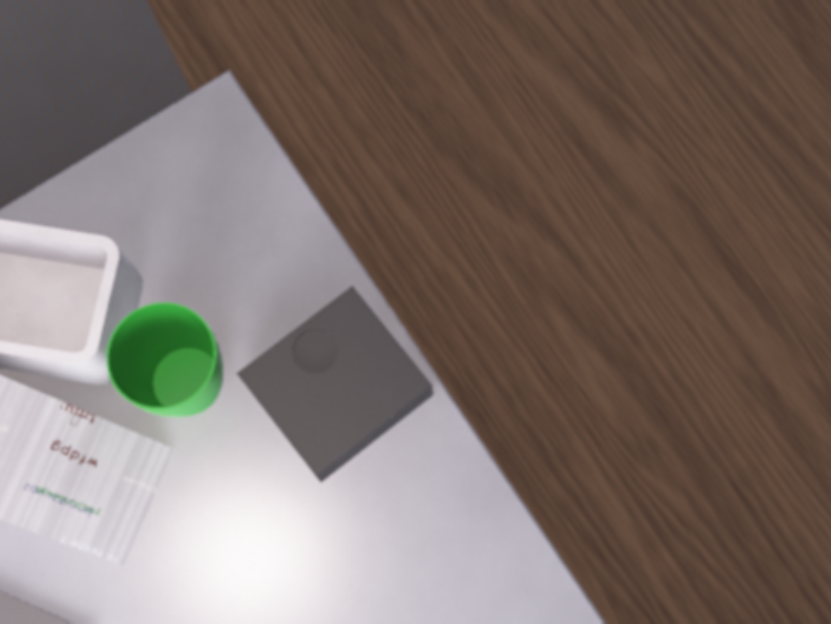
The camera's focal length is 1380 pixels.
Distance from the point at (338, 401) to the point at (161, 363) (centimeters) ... 13 centimetres
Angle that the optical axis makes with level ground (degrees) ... 76 degrees
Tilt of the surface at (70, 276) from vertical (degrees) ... 90 degrees
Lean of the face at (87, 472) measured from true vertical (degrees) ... 60 degrees
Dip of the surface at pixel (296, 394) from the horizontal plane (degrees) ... 0 degrees
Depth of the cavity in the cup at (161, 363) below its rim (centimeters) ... 8 centimetres
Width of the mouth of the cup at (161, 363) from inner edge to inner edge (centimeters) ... 7 centimetres
